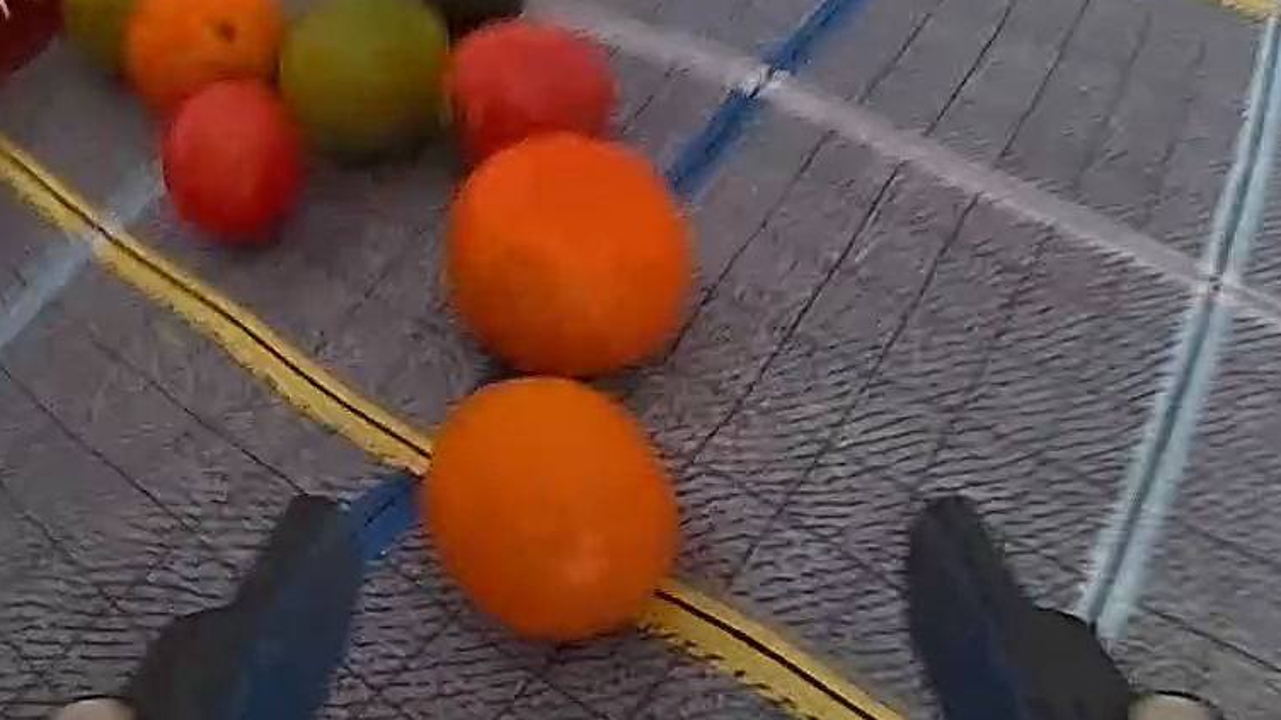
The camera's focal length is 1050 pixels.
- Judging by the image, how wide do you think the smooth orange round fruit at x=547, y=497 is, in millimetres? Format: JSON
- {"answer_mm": 33}
